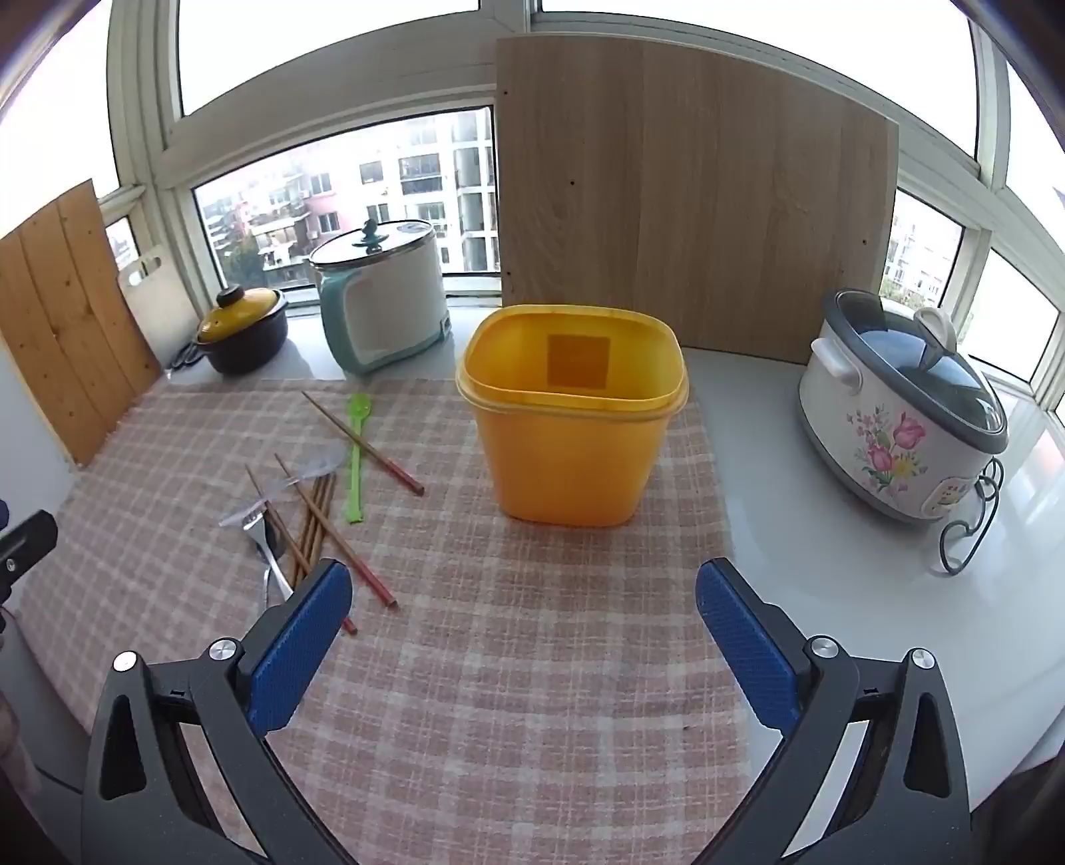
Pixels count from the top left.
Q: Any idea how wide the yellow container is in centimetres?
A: 11.8
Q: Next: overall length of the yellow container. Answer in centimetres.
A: 17.2
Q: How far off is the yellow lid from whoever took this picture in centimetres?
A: 47.5
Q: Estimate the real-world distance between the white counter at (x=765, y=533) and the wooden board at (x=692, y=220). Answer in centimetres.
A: 36.4
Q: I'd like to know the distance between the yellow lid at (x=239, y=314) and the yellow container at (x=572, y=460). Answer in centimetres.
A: 53.7
